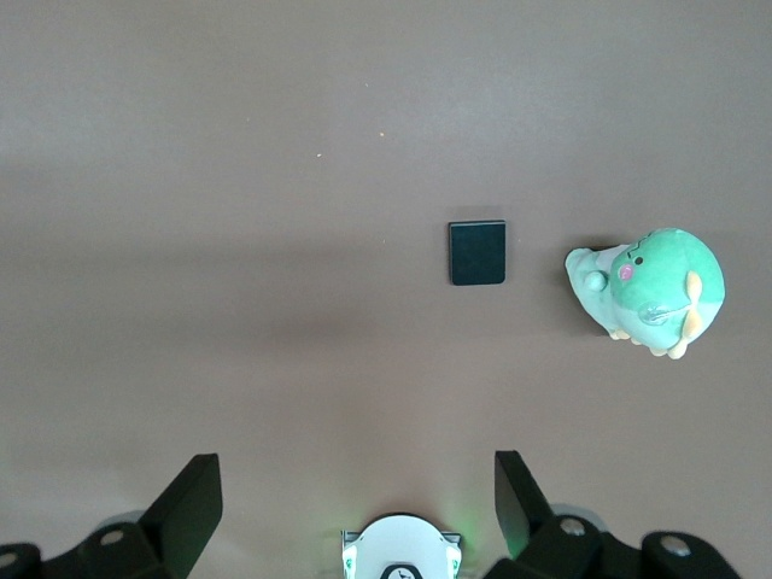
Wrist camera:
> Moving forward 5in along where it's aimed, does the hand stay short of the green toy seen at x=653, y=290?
Yes
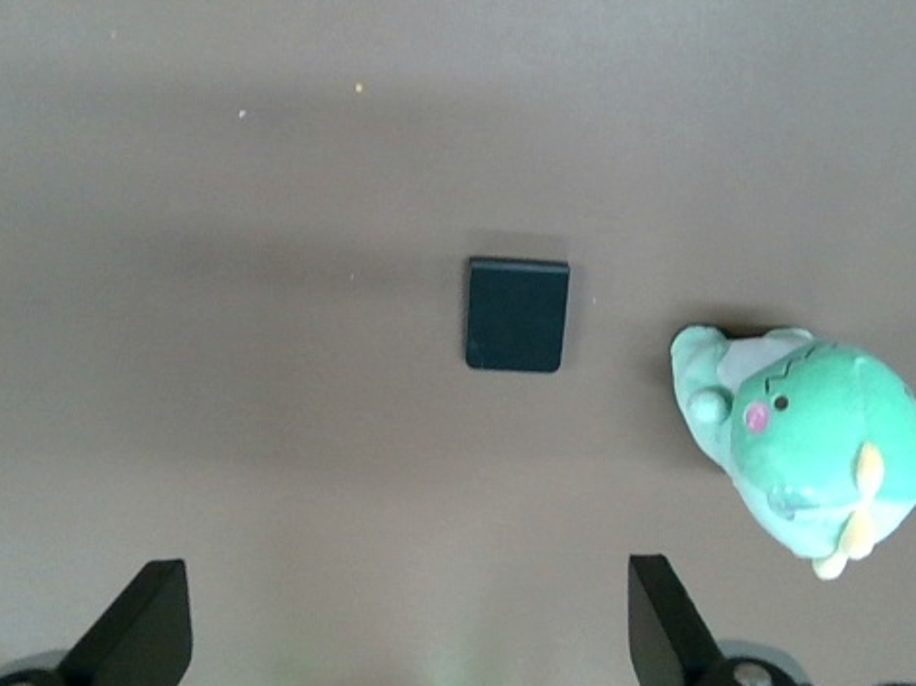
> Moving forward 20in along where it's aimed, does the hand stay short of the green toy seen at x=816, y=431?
No
